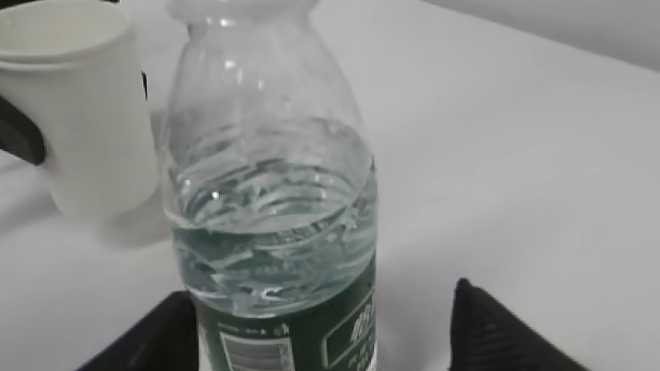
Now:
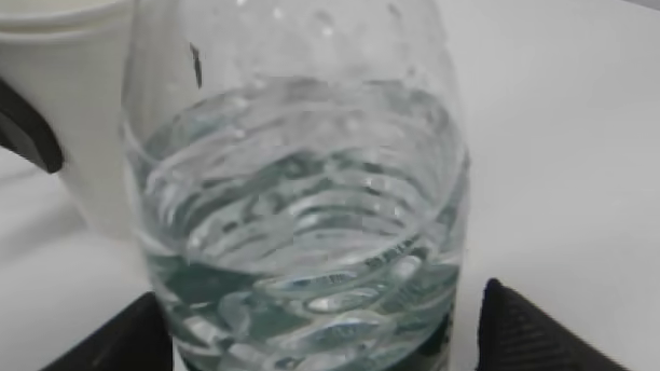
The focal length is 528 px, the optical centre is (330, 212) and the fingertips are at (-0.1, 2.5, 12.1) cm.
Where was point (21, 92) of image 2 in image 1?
[17, 104]
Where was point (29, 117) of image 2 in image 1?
[24, 122]
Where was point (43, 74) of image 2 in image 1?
[39, 93]
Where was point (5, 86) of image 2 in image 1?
[4, 100]
